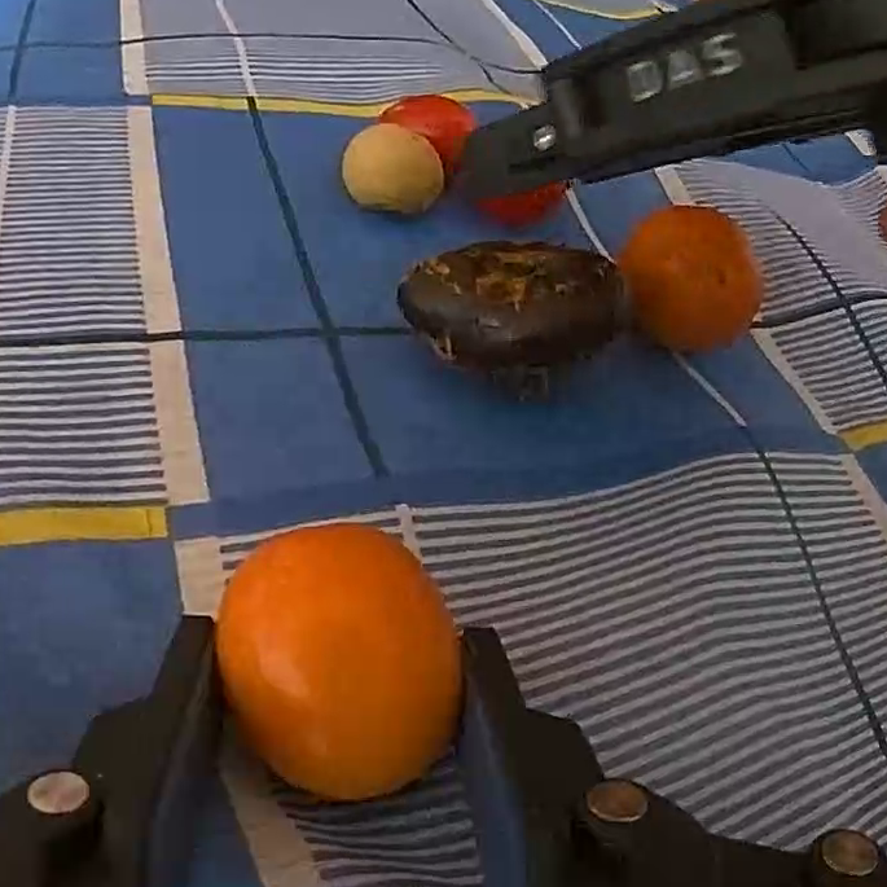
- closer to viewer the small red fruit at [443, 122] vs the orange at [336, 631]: the orange
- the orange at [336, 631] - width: 3.3 cm
